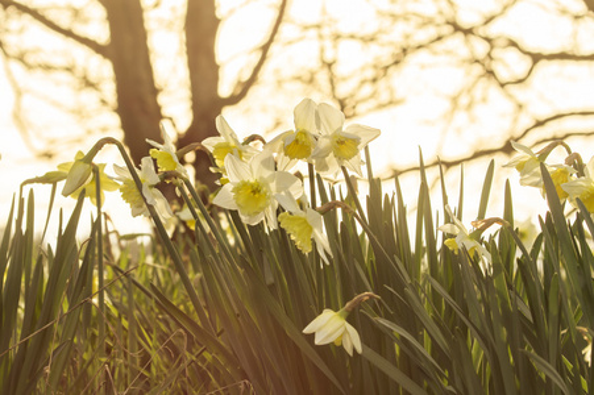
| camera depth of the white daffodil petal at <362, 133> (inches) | 45 |
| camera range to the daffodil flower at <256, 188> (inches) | 44 |
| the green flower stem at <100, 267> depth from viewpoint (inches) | 49 |
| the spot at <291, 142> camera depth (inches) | 44 |
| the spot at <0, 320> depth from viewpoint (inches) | 51 |
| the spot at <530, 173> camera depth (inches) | 48 |
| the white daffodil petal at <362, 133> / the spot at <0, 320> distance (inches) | 20 |
